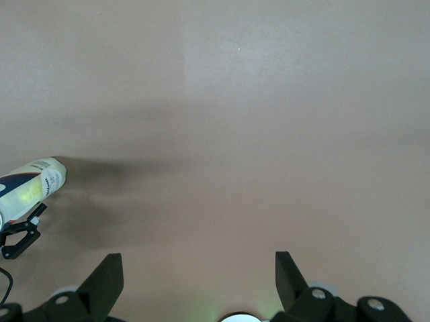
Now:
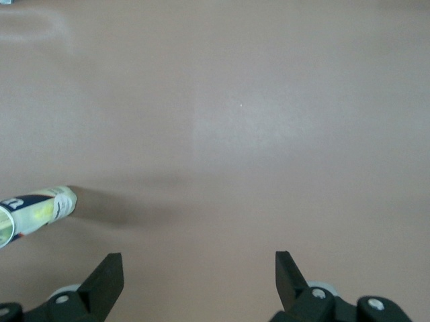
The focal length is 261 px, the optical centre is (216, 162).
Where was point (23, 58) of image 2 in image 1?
out of view
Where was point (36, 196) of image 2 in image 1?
[19, 175]
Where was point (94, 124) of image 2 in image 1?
[69, 84]
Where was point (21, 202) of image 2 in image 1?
[3, 187]
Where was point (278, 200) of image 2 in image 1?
[282, 154]
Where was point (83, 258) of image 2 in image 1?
[85, 227]
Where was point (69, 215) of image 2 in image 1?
[61, 188]
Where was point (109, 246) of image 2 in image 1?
[109, 213]
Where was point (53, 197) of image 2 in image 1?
[39, 174]
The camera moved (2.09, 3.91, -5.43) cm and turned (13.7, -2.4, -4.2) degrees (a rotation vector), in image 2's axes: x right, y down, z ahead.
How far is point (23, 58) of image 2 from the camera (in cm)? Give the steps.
Same point in image 1: out of view, so can't triangulate
Estimated depth ≈ 58.7 cm
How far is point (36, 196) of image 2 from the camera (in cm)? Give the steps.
Same point in image 1: (19, 175)
Lens distortion: small
Without the rotation = (19, 175) rotated by (-13.7, 2.4, 4.2) degrees = (27, 224)
Disparity in y = 224 − 196 = 28 px
Pixels from centre = 224 − 162 = 62 px
Depth = (focal length × move down − pixels from centre × move ahead) / disparity = (261 × 3.91 − 62 × (-5.43)) / 28 = (1020.51 − (-336.66)) / 28 = 1357.17 / 28 = 48.5 cm
